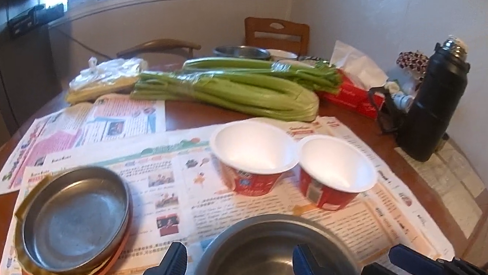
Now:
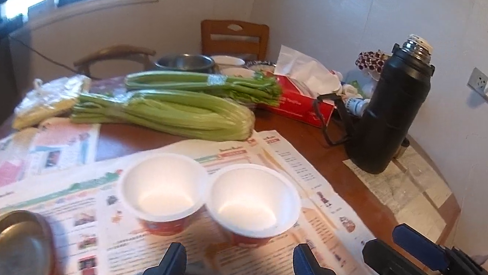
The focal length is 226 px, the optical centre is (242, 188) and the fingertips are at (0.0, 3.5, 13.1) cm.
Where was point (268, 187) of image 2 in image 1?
[344, 158]
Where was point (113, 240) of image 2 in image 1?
[197, 199]
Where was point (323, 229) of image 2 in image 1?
[387, 201]
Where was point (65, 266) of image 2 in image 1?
[140, 224]
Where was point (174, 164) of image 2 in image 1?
[259, 131]
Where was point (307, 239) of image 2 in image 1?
[377, 207]
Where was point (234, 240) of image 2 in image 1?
[320, 200]
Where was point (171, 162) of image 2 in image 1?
[256, 129]
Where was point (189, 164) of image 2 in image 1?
[275, 132]
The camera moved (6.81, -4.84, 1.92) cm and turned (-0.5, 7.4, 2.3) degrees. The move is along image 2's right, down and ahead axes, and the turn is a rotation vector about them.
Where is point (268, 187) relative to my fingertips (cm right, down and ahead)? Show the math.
Match in image 1: (344, 158)
Lens distortion: too large to triangulate
Depth by eye ≈ 28.7 cm
Right of the camera = (x - centre x) * depth / focal length = (268 - 242) * 28.7 / 226 = 3.3 cm
Down from the camera = (y - centre y) * depth / focal length = (187 - 188) * 28.7 / 226 = -0.1 cm
Offset = (right, down, depth) - fingertips = (3.3, -0.1, 28.7) - (0.0, 3.5, 13.1) = (3.3, -3.6, 15.6) cm
If I closed now, would that point be between the fingertips? no
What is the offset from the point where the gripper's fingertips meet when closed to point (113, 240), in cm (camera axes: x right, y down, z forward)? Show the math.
Match in image 1: (197, 199)
Lens distortion: too large to triangulate
Depth by eye ≈ 23.3 cm
Right of the camera ≈ -15.4 cm
Down from the camera ≈ 6.2 cm
Offset = (right, down, depth) - fingertips = (-15.4, 6.2, 23.3) - (0.0, 3.5, 13.1) = (-15.4, 2.7, 10.2) cm
If I closed now, would that point be between the fingertips? no
